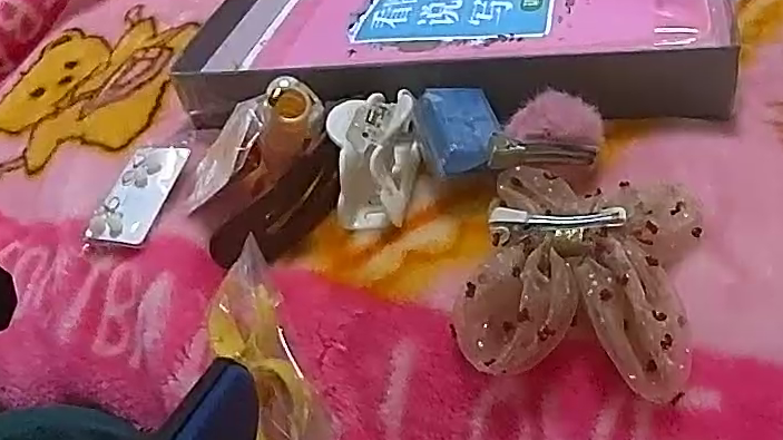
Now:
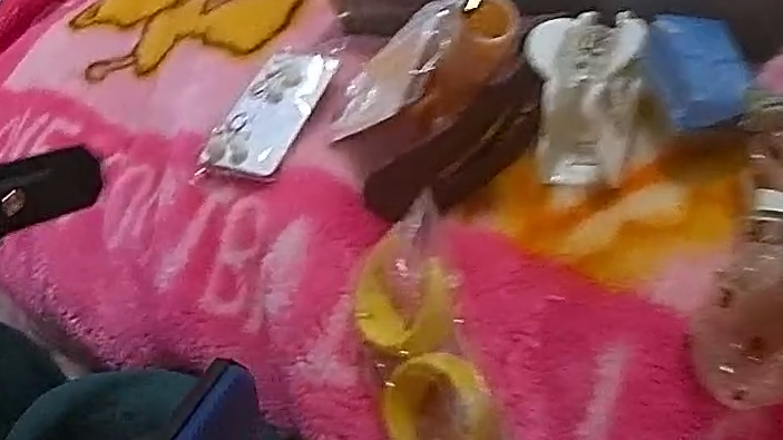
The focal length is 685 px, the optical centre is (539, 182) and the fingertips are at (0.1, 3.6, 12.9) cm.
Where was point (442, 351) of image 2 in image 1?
[272, 357]
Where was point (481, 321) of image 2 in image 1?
[302, 334]
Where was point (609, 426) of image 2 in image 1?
[404, 403]
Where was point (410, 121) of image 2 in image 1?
[245, 191]
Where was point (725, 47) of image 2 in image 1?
[480, 108]
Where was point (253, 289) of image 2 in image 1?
[133, 332]
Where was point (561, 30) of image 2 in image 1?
[353, 109]
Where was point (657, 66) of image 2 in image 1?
[427, 129]
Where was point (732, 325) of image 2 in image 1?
[477, 311]
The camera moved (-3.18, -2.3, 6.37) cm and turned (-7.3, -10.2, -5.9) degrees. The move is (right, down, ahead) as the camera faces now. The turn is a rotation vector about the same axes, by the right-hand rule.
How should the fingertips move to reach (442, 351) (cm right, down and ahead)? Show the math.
In image 1: (272, 357)
Lens distortion: too large to triangulate
Depth ≈ 19.2 cm
Right of the camera ≈ -2.8 cm
Down from the camera ≈ 4.9 cm
From the fingertips = (right, down, depth) - fingertips = (-2.8, 4.9, 19.2) - (0.1, 3.6, 12.9) = (-2.9, 1.3, 6.3) cm
Would the fingertips close on that exact spot? no
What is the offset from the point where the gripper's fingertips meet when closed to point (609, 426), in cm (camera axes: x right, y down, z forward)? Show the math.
In image 1: (404, 403)
Lens distortion: small
With the camera's turn undone = (404, 403) rotated by (7.3, 10.2, 5.9) degrees = (513, 298)
Shift in y = 298 - 426 = -128 px
Pixels from centre = 298 - 182 = 116 px
Depth = (focal length × move down - pixels from centre × move ahead) / shift = (685 × (-2.3) - 116 × 6.37) / (-128) = (-1575.5 - 738.92) / (-128) = -2314.42 / (-128) = 18.1 cm
Right of the camera ≈ 2.0 cm
Down from the camera ≈ 6.8 cm
From the fingertips = (right, down, depth) - fingertips = (2.0, 6.8, 18.1) - (0.1, 3.6, 12.9) = (1.9, 3.2, 5.2) cm
Would the fingertips close on that exact spot? no
